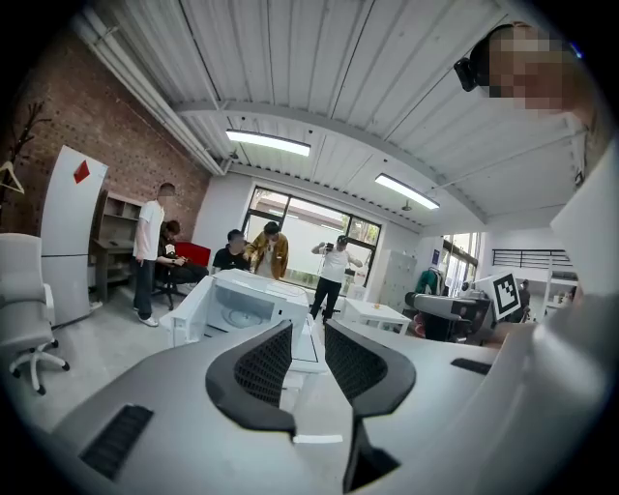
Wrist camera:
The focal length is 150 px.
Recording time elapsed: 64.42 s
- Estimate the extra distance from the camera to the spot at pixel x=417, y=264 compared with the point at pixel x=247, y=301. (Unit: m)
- The spot at pixel x=417, y=264 is 3.02 m farther back.
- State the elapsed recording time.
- The elapsed recording time is 64.42 s.
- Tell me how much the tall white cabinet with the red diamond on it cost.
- The photo doesn't show what the cabinet cost, so I can't tell.
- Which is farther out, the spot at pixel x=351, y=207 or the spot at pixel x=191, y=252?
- The spot at pixel x=351, y=207 is deeper.
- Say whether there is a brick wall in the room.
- Yes, on the left.
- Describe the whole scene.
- A wide, fisheye view shows a bright room with a ribbed white ceiling, strip lights and a brick wall on the left. Several people are standing or sitting near the windows at the back, and another person's pixelated face is at the top right. White furniture and equipment fill the room, and a gripper with dark, ridged fingers is in the foreground.
